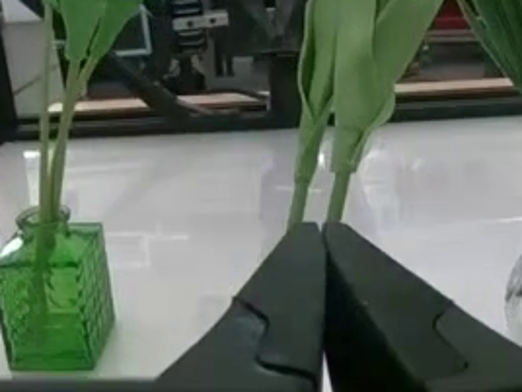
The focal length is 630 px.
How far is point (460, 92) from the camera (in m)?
0.811
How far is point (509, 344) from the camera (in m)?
0.066
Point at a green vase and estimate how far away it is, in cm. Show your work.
Location: (47, 270)
Edge pixels: (42, 222), (62, 369)
Apparent size = sqrt((62 - 42)^2 + (369 - 222)^2) = 148 px
Physical size: about 8.5 cm
Distance = focal length * physical size / apparent size = 630 * 8.5 / 148 = 36.2 cm
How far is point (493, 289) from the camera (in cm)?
41.7
